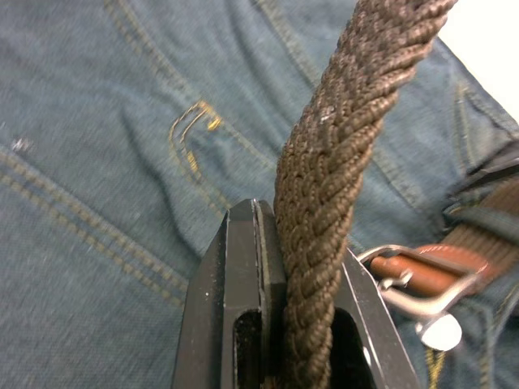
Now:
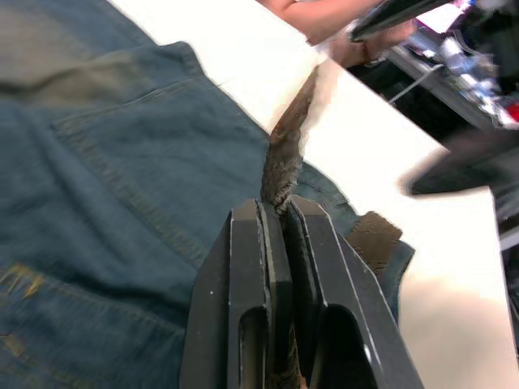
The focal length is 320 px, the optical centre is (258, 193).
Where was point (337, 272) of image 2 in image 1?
on the gripper
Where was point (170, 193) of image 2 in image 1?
hidden
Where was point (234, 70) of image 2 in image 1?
out of view
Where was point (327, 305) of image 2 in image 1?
on the gripper
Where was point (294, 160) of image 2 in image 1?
moved
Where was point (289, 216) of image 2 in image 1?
on the gripper
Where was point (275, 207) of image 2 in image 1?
on the gripper
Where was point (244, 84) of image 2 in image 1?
out of view
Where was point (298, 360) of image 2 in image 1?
on the gripper
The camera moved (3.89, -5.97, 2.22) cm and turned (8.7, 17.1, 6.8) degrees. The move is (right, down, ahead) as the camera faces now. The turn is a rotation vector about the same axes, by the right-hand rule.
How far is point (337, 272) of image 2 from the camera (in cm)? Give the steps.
Match in image 1: it moves with the camera, so can't triangulate
Depth ≈ 6.2 cm
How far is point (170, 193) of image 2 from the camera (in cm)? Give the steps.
Match in image 1: hidden, so can't triangulate
Depth ≈ 25.9 cm
